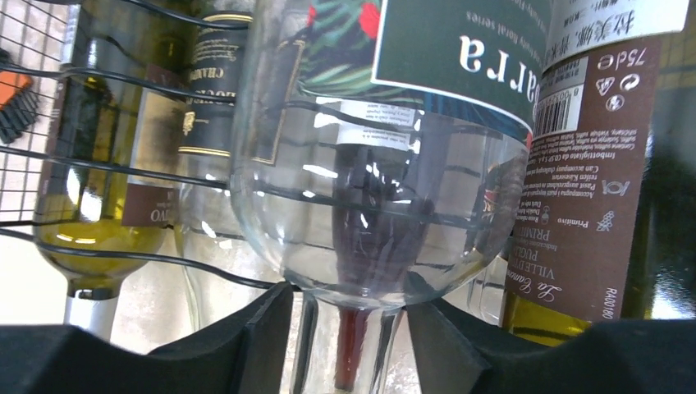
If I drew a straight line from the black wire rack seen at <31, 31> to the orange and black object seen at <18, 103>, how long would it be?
2.5 in
